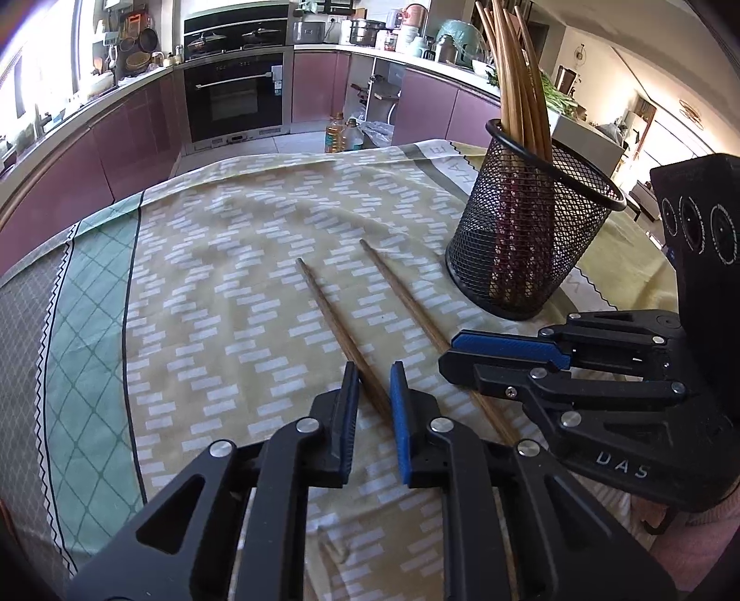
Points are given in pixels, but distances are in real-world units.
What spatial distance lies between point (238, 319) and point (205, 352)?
0.081ft

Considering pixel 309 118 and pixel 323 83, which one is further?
pixel 309 118

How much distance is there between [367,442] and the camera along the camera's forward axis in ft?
0.36

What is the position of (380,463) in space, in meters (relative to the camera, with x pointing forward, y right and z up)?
(0.104, 0.003, -0.068)

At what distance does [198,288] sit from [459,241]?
0.518 feet

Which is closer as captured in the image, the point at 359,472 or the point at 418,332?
the point at 359,472

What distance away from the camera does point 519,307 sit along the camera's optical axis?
0.15m

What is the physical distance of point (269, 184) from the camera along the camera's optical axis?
0.21 meters

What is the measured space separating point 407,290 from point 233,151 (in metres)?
2.12

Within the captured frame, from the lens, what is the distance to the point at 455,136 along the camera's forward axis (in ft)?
2.89

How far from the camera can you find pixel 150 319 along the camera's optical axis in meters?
0.12

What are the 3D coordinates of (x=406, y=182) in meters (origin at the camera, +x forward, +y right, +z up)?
(0.232, 0.029, 0.101)

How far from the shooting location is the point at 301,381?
0.398 ft

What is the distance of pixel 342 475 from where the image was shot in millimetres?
66

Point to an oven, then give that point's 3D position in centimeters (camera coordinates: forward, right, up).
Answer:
(234,97), at (148.1, -99.4, 144.4)

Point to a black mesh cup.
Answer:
[532,241]

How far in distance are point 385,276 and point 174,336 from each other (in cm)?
12.3

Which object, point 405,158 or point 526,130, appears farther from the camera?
point 405,158

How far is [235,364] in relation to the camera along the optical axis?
120mm
